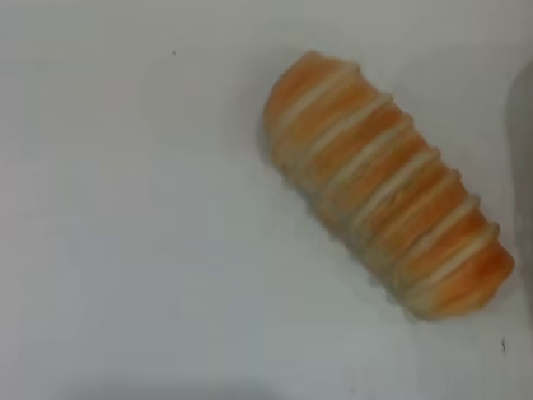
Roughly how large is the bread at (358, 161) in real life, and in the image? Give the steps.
Physical size: about 14.3 cm
Opposite edges: (283, 74), (482, 305)
Apparent size = sqrt((482 - 283)^2 + (305 - 74)^2) = 305 px
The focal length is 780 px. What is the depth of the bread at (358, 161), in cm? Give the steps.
Distance = focal length * physical size / apparent size = 780 * 14.3 / 305 = 36.6 cm
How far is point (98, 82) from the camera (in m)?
0.379
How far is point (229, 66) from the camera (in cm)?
39.3
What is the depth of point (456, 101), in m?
0.414
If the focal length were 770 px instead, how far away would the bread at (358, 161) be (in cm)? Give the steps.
Distance = focal length * physical size / apparent size = 770 * 14.3 / 305 = 36.1 cm
